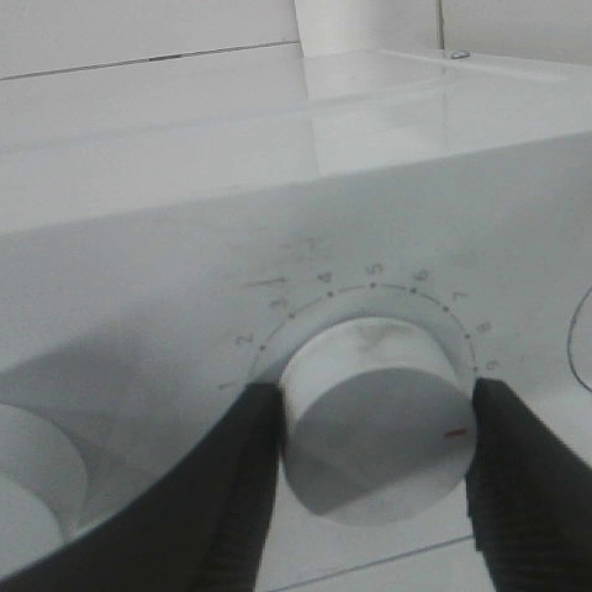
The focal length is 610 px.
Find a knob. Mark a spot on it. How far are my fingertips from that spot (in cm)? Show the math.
Where the fingertips would meet: at (367, 433), depth ≈ 12.0 cm
Knob: at (381, 424), depth ≈ 10.8 cm
Forward = object depth - fingertip depth = 10.8 - 12.0 = -1.2 cm
Right of the fingertips ≈ 0.2 cm
Down from the fingertips ≈ -0.5 cm
Distance = √(forward² + right² + down²) = √((-1.2)² + 0.2² + (-0.5)²) = 1.3 cm
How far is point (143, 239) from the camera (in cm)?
10.6
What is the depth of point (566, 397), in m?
0.136
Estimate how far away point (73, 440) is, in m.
0.115
